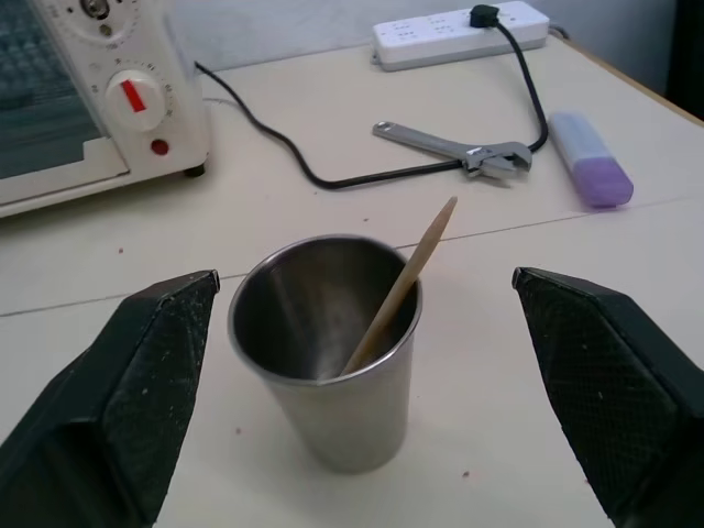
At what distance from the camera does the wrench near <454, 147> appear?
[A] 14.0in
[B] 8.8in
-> A
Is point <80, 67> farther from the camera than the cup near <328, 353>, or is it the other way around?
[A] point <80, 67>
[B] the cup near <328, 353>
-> A
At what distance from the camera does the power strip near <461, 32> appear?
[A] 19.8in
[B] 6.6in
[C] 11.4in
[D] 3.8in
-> A
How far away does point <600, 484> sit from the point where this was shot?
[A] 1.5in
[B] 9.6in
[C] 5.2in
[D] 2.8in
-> D
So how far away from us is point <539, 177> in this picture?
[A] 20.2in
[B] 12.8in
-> B
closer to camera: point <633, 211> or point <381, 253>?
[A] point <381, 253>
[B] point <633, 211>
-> A
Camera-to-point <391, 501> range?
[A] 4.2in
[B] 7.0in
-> B
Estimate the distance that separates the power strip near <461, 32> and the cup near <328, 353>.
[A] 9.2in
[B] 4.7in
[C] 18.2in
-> C
